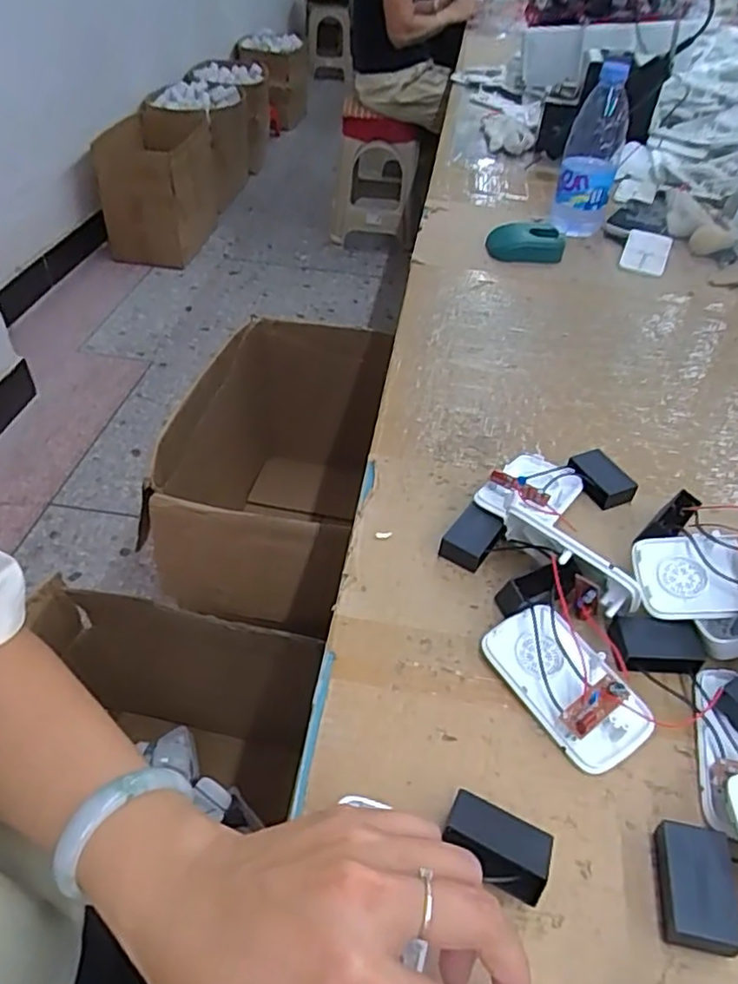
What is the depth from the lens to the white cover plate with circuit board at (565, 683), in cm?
37.2
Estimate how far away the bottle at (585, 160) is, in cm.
87.1
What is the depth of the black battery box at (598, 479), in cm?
50.5
